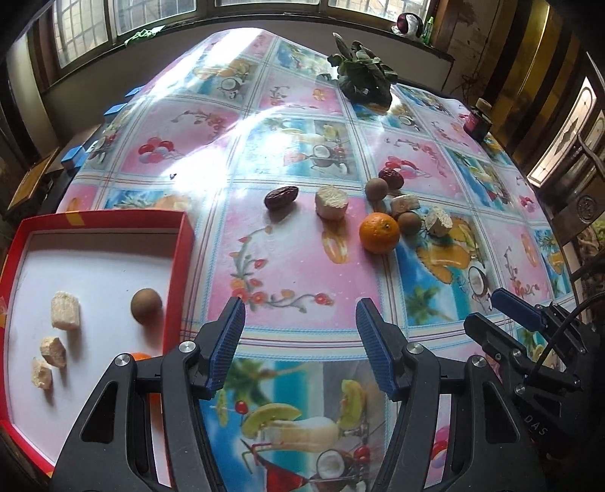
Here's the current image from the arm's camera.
distance from the spot at pixel <326, 423> to the spot at pixel <218, 426> (meters): 0.071
camera depth of the spot at pixel <346, 237> (meters): 0.195
the spot at pixel <346, 237> to the spot at pixel <322, 395> dist (meters): 0.126
farther of the spot at pixel <260, 122> and the spot at pixel <326, 423>: spot at pixel <260, 122>
distance from the spot at pixel <312, 272> to the spot at pixel <260, 122> (meters): 0.221
nearer item, the spot at pixel <218, 426> vs the spot at pixel <403, 352>: spot at pixel <403, 352>
farther one between the spot at pixel <322, 395> and the spot at pixel <312, 272>: spot at pixel <312, 272>
